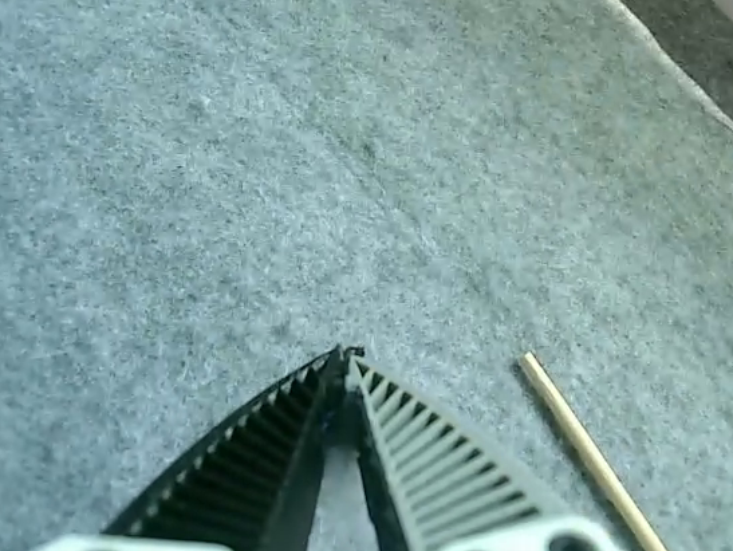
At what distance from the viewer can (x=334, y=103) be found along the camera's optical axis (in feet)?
0.747

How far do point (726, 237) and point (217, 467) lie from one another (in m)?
0.270

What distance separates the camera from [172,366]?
0.166 meters

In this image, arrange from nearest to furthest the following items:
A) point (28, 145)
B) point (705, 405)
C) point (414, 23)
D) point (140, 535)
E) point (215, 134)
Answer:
point (140, 535) < point (28, 145) < point (215, 134) < point (705, 405) < point (414, 23)

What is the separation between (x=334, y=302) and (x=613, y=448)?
4.29 inches

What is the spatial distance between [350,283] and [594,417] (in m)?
0.097

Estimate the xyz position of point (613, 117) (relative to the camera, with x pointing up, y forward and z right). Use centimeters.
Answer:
(7.5, 28.7, 11.7)

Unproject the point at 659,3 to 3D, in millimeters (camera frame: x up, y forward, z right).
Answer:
(158, 349, 170)

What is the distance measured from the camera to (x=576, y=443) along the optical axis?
0.654 ft

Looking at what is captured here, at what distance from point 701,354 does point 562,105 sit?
0.124m

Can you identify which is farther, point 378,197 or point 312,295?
point 378,197

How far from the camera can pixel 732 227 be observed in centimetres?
28.5

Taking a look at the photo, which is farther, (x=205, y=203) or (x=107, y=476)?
(x=205, y=203)

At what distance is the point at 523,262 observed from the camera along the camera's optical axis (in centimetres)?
22.8

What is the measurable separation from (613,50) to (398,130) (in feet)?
0.495

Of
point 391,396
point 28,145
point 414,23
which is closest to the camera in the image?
point 391,396

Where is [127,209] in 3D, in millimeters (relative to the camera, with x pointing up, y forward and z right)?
(19, 181, -71)

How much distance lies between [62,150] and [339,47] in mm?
113

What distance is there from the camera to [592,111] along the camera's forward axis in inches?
11.13

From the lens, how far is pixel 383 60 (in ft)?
0.810

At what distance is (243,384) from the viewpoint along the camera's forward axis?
0.560 feet

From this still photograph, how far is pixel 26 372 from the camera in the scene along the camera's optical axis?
15.3cm

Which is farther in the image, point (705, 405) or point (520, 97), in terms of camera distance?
point (520, 97)
